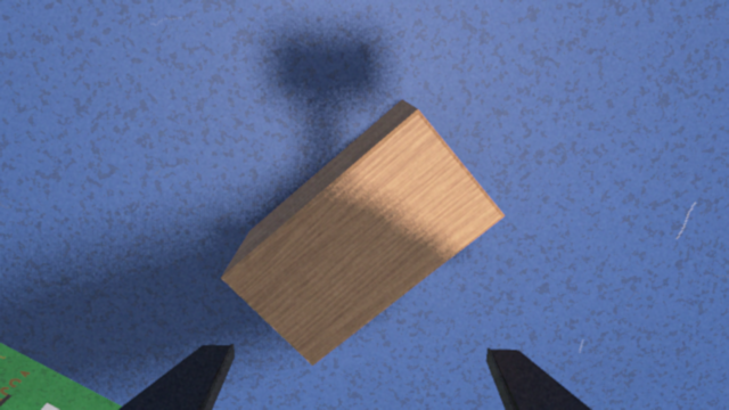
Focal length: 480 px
Operator: Which of the spot at pixel x=512, y=338 or the block @ x=360, y=234 is the shorter distance from the camera?
Robot: It looks like the block @ x=360, y=234 is nearer.
Operator: Checking: how far is the spot at pixel x=345, y=124 from my camera right now (inches)?
Robot: Estimated at 8.8 inches.
Operator: Which is at less depth: the spot at pixel x=262, y=302 or the spot at pixel x=78, y=256?
Robot: the spot at pixel x=262, y=302
